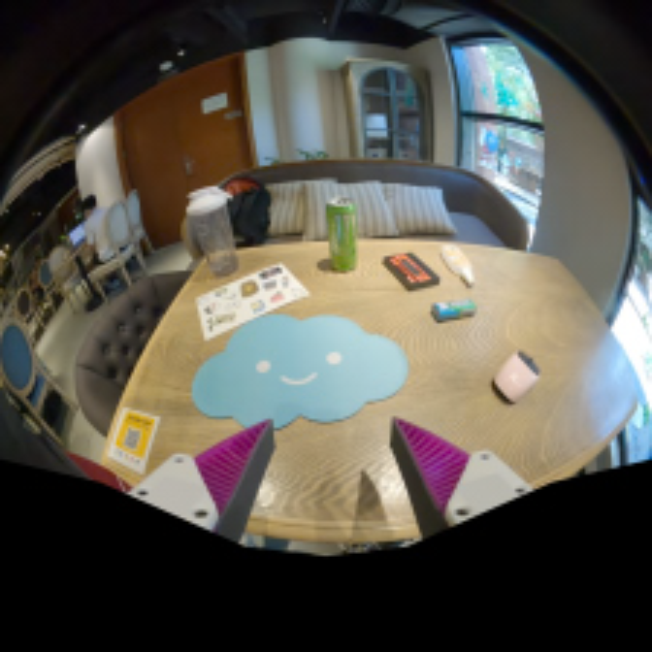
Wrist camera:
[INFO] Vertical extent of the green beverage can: 14.9 cm.
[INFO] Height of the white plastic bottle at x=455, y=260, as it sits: 2.2 cm.
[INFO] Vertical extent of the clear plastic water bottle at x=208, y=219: 20.6 cm.
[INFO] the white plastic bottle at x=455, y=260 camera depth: 51.7 cm.
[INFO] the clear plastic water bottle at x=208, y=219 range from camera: 47.1 cm.
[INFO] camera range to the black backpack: 124.8 cm.
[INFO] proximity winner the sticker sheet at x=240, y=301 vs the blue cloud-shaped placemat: The blue cloud-shaped placemat.
